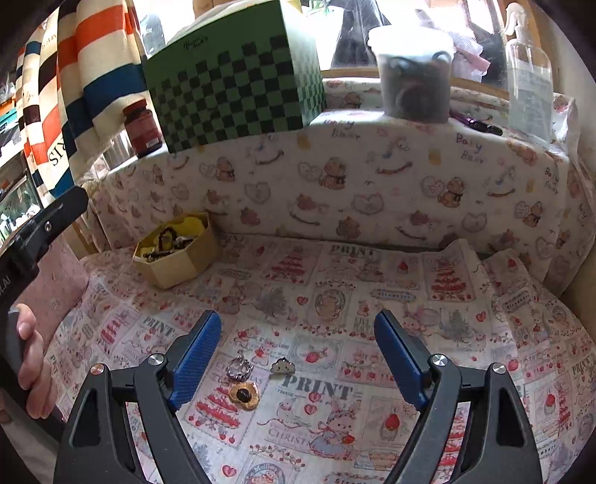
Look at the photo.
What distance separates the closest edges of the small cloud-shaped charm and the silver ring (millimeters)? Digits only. 17
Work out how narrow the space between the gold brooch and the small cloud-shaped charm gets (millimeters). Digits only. 17
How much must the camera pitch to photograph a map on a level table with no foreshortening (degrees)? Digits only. 54
